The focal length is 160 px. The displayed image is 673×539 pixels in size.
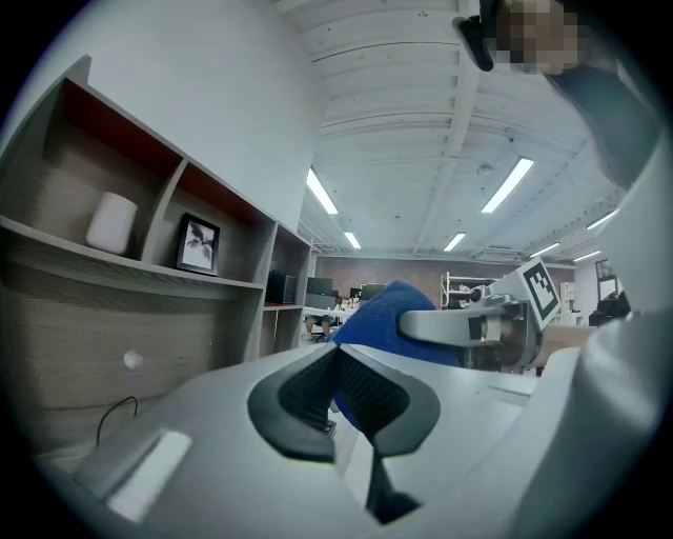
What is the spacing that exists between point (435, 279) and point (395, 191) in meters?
3.727

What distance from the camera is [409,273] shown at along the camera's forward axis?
5166 mm

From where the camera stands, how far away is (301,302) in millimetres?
683

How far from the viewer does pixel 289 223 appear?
2.676 feet

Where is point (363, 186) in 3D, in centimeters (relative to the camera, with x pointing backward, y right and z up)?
(-264.7, 49.9, 144.9)

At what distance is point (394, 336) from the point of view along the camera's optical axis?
13.2 centimetres

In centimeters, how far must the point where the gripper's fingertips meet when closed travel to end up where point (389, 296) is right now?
7.5

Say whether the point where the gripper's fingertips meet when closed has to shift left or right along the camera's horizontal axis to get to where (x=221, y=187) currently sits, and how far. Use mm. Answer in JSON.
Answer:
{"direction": "left", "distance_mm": 277}

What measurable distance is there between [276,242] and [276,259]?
76mm

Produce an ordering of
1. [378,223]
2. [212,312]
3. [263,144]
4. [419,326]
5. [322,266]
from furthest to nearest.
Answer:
[322,266], [378,223], [263,144], [212,312], [419,326]

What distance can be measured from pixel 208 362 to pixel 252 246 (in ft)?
1.337

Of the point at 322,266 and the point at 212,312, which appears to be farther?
the point at 322,266

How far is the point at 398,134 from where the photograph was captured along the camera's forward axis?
1541mm

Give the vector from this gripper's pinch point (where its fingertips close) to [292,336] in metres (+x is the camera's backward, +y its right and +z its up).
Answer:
(-0.555, -0.199, -0.255)

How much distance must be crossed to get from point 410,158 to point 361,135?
29.05 inches

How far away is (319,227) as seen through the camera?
4.457 meters

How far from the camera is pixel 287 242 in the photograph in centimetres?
68.5

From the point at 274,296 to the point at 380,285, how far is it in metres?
2.330

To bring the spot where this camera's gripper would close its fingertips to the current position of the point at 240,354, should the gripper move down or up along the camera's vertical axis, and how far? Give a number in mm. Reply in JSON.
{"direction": "down", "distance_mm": 228}

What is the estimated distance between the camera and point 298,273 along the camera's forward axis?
2.363 ft

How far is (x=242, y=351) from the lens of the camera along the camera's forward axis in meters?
0.433

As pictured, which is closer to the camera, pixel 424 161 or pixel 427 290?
pixel 424 161

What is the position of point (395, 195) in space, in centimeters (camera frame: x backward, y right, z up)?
(-271.5, 112.9, 135.3)

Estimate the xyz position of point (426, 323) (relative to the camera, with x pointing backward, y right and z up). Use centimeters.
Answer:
(-12.5, 8.0, -5.0)

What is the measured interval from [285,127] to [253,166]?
38.0 cm

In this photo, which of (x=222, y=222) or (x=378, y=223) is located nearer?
(x=222, y=222)

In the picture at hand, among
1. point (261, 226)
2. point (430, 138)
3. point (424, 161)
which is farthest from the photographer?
point (424, 161)
